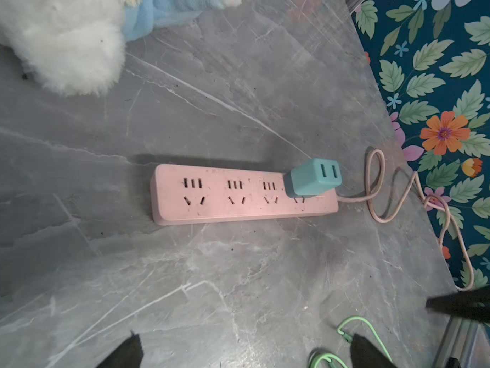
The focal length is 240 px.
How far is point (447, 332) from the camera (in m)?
0.477
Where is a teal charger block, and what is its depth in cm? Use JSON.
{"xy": [315, 176], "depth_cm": 22.9}
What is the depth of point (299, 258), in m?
0.293
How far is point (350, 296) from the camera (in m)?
0.334
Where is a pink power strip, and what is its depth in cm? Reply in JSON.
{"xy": [195, 194], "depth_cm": 20.1}
